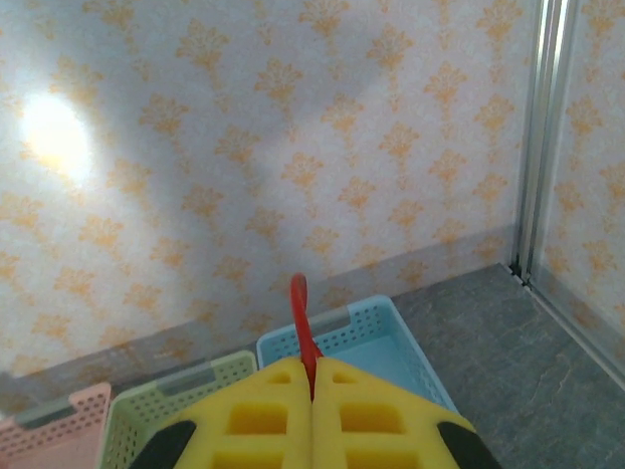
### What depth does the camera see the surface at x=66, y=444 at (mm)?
603 mm.

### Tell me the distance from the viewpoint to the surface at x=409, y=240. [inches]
25.6 in.

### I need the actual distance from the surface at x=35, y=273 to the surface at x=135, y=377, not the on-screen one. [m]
0.253 m.

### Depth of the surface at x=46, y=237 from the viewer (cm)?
51.9 cm.

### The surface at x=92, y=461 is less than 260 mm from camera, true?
No.

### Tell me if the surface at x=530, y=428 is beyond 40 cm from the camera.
Yes.

